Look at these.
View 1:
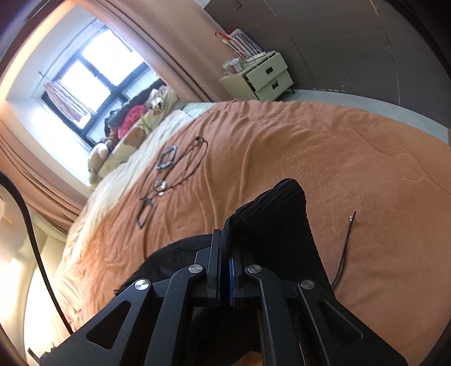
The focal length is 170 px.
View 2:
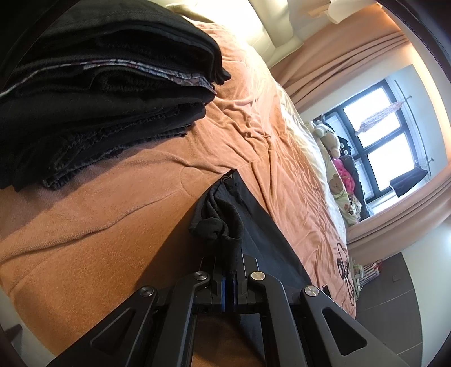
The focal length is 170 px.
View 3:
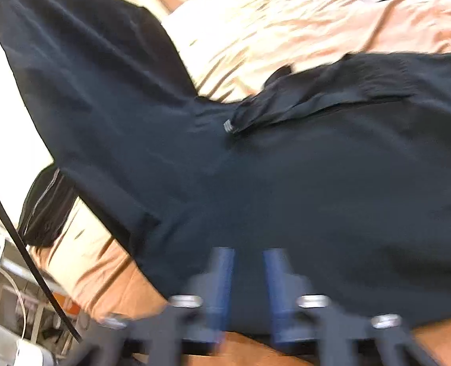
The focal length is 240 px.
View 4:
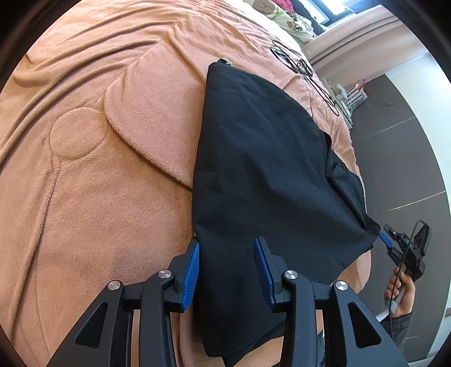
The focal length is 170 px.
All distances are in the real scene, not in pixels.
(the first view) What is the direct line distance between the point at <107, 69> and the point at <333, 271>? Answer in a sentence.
The straight-line distance between the point at <107, 69> and the point at <333, 271> is 255 centimeters.
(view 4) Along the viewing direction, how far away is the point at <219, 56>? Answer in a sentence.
In camera coordinates, the point at <219, 56> has a depth of 22 centimeters.
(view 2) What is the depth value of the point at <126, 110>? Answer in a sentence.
Seen from the camera, the point at <126, 110> lies at a depth of 10 centimeters.
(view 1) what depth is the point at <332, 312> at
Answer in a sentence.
Seen from the camera, the point at <332, 312> lies at a depth of 5 centimeters.
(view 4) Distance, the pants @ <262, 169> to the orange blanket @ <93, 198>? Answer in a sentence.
The distance separating the pants @ <262, 169> and the orange blanket @ <93, 198> is roughly 13 centimeters.
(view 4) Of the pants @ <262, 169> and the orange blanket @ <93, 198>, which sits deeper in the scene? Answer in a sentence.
Of the pants @ <262, 169> and the orange blanket @ <93, 198>, the more distant from the viewpoint is the pants.
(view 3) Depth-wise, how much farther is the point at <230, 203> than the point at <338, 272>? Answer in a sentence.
Along the optical axis, the point at <230, 203> lies beyond the point at <338, 272> by 7 centimeters.
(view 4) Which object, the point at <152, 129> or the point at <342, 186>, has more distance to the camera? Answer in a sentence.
Of the point at <152, 129> and the point at <342, 186>, the more remote from the camera is the point at <342, 186>.
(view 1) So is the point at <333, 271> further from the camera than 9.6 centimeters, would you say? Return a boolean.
true
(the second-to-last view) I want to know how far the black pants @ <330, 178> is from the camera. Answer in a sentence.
Looking through the camera, the black pants @ <330, 178> are about 17 centimeters away.
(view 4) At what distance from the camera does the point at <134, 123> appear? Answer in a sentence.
From the lens, the point at <134, 123> is about 12 centimeters away.
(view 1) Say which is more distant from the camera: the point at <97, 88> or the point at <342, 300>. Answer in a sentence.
Given the point at <97, 88> and the point at <342, 300>, the farther one from the lens is the point at <97, 88>.
